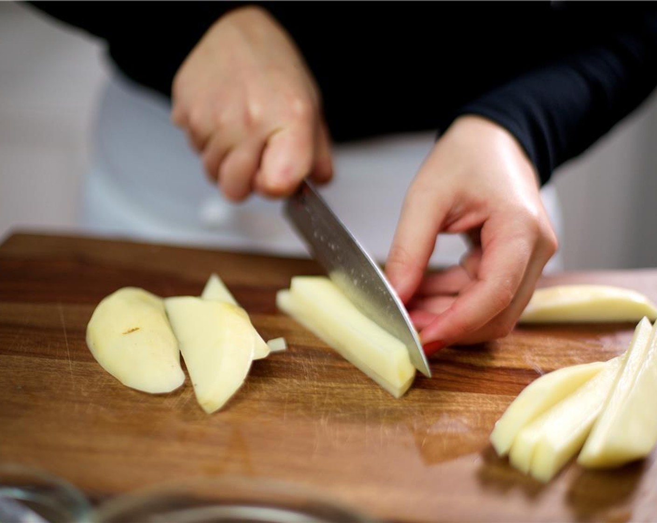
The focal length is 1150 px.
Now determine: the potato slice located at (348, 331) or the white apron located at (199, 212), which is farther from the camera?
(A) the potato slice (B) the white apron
B
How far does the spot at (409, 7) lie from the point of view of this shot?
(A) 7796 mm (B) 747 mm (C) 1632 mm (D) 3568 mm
B
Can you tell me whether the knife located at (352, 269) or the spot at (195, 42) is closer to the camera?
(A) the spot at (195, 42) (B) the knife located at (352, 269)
B
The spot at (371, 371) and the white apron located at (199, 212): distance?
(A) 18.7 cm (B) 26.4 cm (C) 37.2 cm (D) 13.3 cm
B
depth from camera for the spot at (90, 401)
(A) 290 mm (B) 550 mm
B
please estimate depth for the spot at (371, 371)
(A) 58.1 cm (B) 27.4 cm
A
